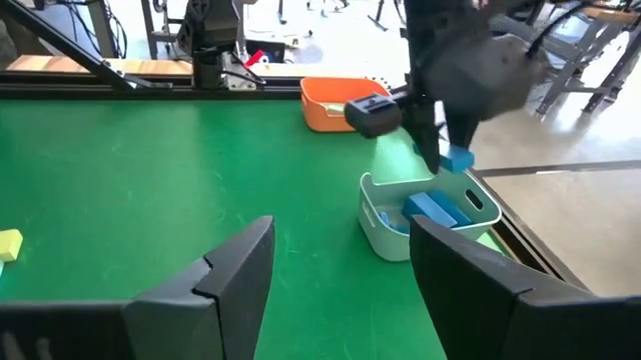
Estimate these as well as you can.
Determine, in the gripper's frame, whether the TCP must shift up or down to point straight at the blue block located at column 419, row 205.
Down.
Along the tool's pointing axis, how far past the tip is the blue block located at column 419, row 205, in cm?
26.5 cm.
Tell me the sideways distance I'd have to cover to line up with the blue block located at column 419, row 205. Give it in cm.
11.3 cm to the right.
